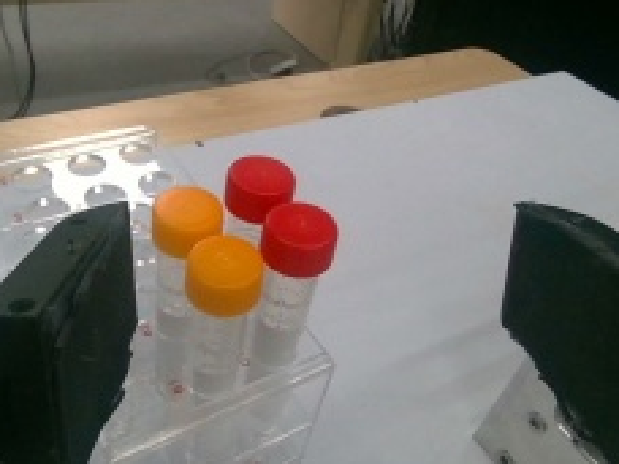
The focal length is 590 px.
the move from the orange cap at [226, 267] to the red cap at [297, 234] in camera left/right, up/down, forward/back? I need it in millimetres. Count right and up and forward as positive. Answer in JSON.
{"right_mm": 19, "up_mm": 8, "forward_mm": 5}
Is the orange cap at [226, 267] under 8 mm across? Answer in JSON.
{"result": false}
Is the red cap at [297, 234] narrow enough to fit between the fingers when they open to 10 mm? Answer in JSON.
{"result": false}
